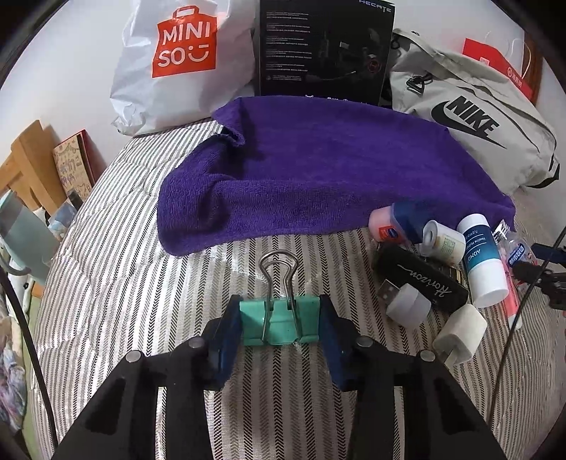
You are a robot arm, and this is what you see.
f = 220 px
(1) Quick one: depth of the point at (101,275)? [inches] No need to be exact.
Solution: 5 in
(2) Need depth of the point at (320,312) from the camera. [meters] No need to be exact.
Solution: 0.10 m
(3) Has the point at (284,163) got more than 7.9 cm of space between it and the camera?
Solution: yes
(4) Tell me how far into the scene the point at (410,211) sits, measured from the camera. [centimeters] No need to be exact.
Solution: 12 cm
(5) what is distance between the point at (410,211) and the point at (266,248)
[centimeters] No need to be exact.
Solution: 10 cm
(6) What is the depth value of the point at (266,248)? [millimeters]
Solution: 147 mm
